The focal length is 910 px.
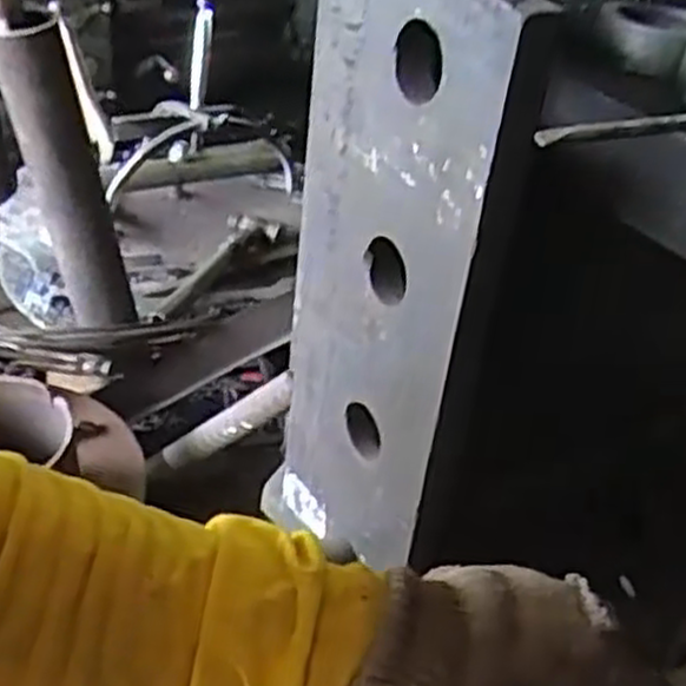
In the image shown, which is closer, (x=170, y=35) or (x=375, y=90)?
(x=375, y=90)

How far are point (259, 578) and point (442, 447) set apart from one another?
0.968 ft

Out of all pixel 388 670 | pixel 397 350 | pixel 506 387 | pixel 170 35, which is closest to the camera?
pixel 388 670

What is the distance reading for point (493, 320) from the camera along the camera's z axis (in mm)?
521

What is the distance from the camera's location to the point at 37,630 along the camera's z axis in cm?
32.7

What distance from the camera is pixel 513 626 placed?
0.359m

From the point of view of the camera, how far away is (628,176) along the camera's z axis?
38.1 centimetres

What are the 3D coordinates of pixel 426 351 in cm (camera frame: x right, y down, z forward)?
(3.7, 0.4, 40.5)

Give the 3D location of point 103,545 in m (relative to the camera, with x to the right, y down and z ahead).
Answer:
(-0.090, 0.076, 0.341)

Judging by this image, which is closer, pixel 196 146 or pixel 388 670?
pixel 388 670

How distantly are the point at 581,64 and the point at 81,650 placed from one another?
0.322 metres

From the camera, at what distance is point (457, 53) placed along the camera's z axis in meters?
0.337

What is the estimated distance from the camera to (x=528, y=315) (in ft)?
1.711

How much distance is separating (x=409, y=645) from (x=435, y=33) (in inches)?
9.11

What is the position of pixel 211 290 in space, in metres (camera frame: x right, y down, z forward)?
(-0.138, -0.055, 0.962)

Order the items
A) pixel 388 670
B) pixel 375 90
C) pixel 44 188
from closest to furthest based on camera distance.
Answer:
1. pixel 388 670
2. pixel 375 90
3. pixel 44 188

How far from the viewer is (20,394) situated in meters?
0.606

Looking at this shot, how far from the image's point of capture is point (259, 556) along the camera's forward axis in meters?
0.358

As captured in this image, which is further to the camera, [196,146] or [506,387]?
[196,146]

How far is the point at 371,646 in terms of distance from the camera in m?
0.345

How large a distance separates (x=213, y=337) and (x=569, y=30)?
47.9cm

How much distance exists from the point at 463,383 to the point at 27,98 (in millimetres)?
354

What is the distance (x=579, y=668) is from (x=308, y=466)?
0.218 metres
